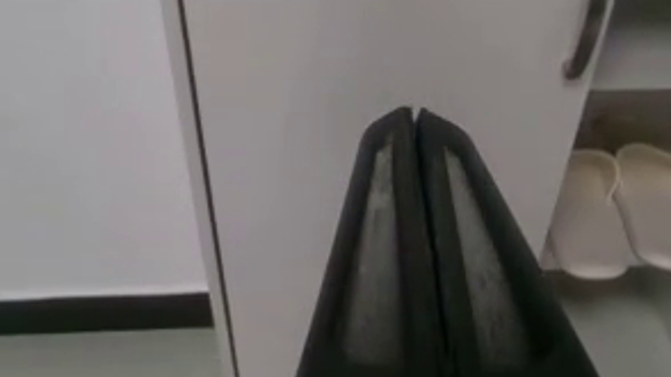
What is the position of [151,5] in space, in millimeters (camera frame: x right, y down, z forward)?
(-159, -158, 644)

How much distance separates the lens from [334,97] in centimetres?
40.8

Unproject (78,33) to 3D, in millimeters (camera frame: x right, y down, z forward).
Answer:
(-227, -138, 660)

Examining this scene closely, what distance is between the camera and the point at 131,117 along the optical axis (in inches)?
28.66

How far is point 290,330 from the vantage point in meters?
0.558

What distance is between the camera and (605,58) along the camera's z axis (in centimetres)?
51.5

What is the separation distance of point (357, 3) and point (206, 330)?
0.663 meters

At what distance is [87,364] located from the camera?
3.015 ft

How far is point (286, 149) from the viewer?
0.431m

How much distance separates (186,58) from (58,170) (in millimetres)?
446

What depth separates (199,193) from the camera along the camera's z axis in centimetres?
44.5

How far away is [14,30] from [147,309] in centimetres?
39.6

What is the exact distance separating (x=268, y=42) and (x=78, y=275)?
0.598m

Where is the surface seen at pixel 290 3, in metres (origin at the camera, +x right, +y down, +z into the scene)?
(-0.022, -0.091, 0.365)

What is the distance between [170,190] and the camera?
800mm

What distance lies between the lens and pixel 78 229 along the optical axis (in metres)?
0.833
